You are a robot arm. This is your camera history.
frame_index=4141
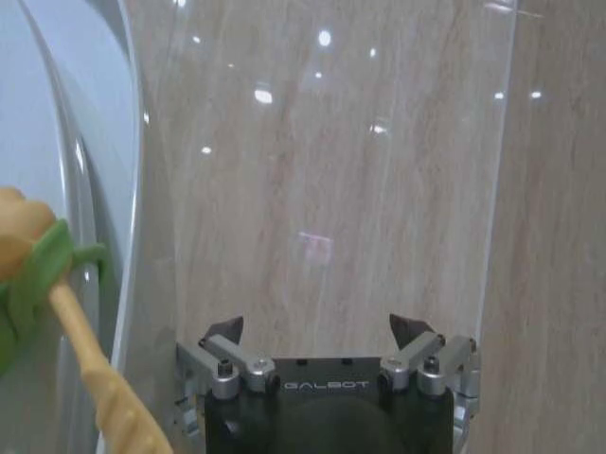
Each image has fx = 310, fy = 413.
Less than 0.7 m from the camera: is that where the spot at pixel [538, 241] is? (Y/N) Y
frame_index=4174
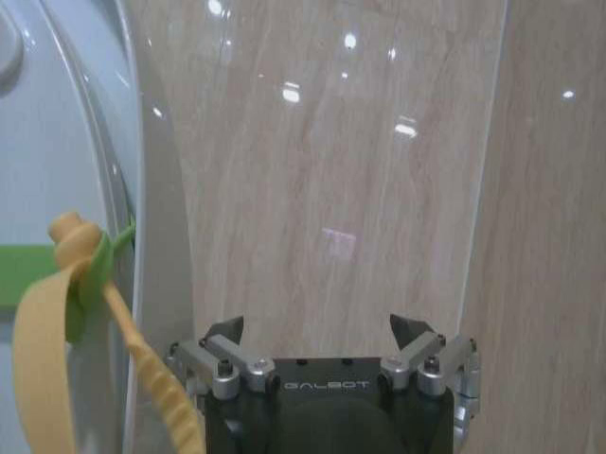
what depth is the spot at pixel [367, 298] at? Around 0.484 m
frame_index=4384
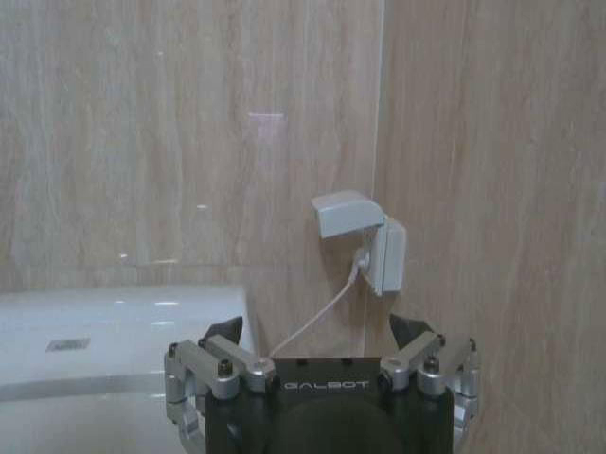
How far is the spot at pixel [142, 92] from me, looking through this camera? Around 0.547 m
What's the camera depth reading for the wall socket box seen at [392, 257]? Around 0.535 m
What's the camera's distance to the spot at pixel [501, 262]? Around 0.330 m
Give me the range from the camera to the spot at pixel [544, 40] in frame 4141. Around 0.424 m
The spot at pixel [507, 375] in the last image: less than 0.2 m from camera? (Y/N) N
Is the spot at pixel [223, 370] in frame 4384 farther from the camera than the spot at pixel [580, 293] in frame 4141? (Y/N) N
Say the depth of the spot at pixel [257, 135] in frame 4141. Around 0.406 m
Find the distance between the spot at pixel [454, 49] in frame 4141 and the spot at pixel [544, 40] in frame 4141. Around 0.127 m
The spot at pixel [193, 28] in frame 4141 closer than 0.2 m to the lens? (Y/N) N
